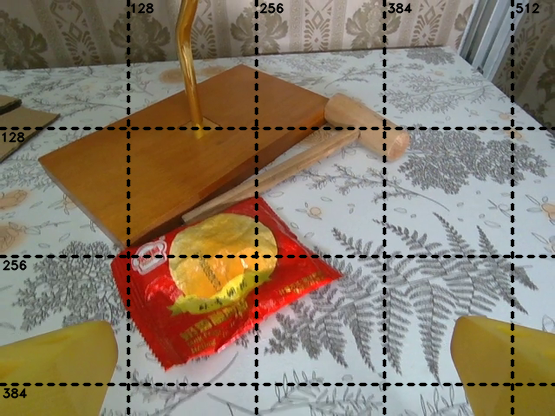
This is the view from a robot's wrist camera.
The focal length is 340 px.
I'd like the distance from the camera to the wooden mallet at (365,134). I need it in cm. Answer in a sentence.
From where the picture was taken, the wooden mallet at (365,134) is about 26.8 cm away.

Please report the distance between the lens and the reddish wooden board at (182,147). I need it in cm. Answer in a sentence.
In this image, the depth of the reddish wooden board at (182,147) is roughly 25.6 cm.

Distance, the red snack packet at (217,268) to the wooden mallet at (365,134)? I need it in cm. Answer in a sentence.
The Euclidean distance from the red snack packet at (217,268) to the wooden mallet at (365,134) measures 16.0 cm.

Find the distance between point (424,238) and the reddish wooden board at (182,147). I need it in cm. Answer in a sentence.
The distance of point (424,238) from the reddish wooden board at (182,147) is about 18.3 cm.

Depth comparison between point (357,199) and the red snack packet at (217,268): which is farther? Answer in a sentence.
Between point (357,199) and the red snack packet at (217,268), the more distant from the lens is point (357,199).

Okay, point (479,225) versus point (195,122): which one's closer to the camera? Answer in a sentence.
Out of point (479,225) and point (195,122), closest to the camera is point (479,225).

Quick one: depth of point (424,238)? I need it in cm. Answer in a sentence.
The camera depth at point (424,238) is 21.7 cm.

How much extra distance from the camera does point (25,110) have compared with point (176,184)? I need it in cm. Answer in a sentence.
Along the optical axis, point (25,110) is offset behind point (176,184) by 9.2 cm.

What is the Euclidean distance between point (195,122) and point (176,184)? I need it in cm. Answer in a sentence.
The vector from point (195,122) to point (176,184) has a length of 6.3 cm.

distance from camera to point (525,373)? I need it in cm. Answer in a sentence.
In camera coordinates, point (525,373) has a depth of 6.8 cm.

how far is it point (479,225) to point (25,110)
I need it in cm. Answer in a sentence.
In the real scene, point (479,225) and point (25,110) are separated by 40.3 cm, point to point.

